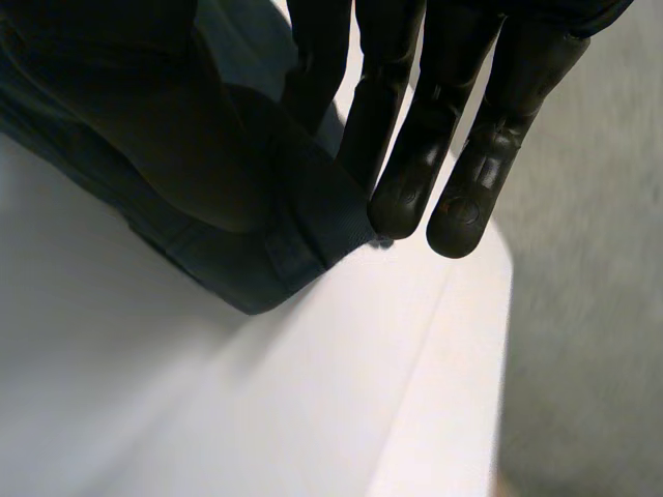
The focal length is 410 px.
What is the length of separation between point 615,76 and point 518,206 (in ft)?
0.700

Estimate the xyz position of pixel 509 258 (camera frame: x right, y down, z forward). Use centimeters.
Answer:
(28.7, 2.1, 64.4)

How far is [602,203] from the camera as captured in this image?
23.61 inches

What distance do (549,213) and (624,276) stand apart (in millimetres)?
151

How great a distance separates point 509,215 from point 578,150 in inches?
5.37

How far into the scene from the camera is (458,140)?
645mm

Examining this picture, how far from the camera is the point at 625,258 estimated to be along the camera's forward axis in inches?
24.33

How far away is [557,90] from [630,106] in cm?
9.1

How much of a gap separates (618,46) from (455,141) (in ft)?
0.759

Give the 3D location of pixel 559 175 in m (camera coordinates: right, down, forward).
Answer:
(0.347, -0.104, 0.607)

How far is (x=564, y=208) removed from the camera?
0.625 m

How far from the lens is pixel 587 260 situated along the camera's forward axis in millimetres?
642

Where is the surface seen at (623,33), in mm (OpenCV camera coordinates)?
(372, -266, 509)

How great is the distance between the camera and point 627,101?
0.536 m

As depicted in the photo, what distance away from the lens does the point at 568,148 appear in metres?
0.588

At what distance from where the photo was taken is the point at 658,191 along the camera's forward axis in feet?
1.851

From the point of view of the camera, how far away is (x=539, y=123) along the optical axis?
0.589 m

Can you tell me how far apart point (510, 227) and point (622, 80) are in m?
0.249
